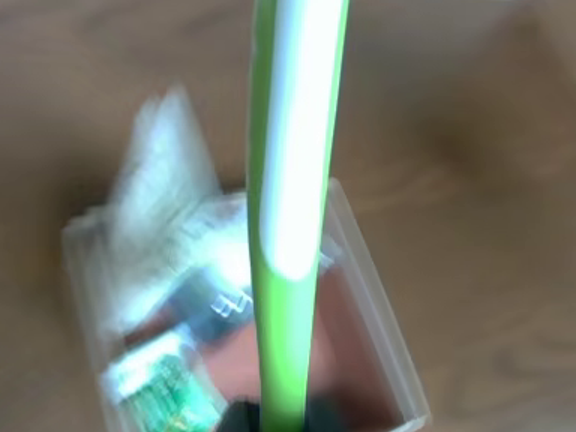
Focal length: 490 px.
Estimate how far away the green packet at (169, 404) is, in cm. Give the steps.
Real size ≈ 5.7 cm
Opposite edges: (137, 422), (210, 382)
Size in the image = sqrt((210 - 137)^2 + (422 - 382)^2) = 83 px
Depth = focal length * real size / size in the image = 490 * 5.7 / 83 = 33.7 cm
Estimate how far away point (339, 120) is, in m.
0.554
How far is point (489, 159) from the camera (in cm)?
63.3
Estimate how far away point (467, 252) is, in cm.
54.9
